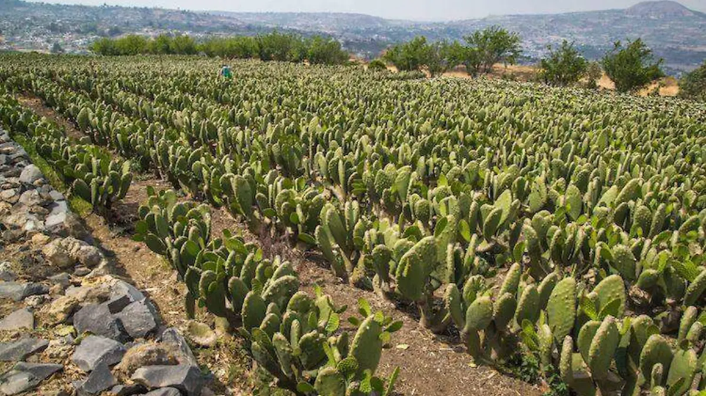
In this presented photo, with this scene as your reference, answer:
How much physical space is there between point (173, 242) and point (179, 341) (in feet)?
3.86

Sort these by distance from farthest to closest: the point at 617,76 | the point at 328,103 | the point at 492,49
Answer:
the point at 492,49 → the point at 617,76 → the point at 328,103

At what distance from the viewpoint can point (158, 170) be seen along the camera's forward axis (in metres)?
7.33

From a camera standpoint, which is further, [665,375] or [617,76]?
[617,76]

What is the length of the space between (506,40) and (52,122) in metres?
34.1

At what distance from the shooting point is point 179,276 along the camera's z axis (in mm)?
4082

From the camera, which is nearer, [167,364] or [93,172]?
[167,364]

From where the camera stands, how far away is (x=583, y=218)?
4.78 m

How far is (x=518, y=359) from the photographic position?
3.35 m

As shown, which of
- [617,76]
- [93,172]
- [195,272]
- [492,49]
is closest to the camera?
[195,272]

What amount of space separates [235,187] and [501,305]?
311 centimetres

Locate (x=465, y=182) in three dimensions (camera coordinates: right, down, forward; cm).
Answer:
(144, -20, 611)

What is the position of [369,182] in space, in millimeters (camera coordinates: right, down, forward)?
(191, -187, 5641)

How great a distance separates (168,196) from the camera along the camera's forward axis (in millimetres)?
4750

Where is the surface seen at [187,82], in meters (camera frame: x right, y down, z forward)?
(-5.43, -3.80, 15.77)

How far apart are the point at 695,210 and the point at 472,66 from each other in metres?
34.3

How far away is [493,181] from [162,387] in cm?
432

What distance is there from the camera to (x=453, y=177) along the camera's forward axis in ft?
19.4

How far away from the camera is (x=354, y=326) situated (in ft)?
12.4

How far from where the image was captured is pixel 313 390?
8.86ft

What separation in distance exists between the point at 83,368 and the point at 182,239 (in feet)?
4.28

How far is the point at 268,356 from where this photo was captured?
288 centimetres

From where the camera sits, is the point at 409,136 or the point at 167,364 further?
the point at 409,136
